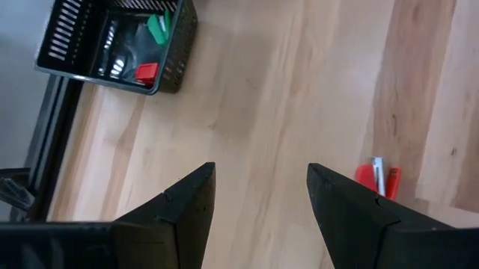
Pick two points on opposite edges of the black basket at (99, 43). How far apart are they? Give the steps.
Actual size ≈ 15.6 cm
Opposite edges: (40, 47), (191, 47)
Size in the image = 191 - 40 = 151 px
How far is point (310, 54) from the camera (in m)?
0.221
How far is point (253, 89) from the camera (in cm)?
23.3
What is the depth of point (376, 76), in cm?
20.3
